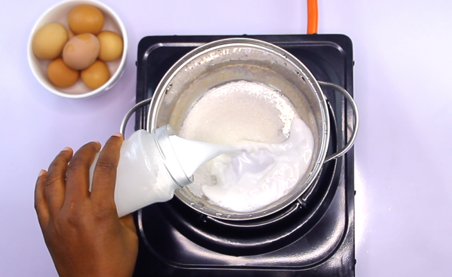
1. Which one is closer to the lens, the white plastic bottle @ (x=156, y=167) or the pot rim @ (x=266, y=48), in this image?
Looks like the white plastic bottle.
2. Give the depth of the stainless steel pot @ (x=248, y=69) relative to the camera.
Close to 64.7 cm.
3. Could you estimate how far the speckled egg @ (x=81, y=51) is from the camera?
60.0 cm.
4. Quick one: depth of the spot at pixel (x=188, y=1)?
68.7 cm from the camera.
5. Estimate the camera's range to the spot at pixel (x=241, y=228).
Depth: 60.1 cm.
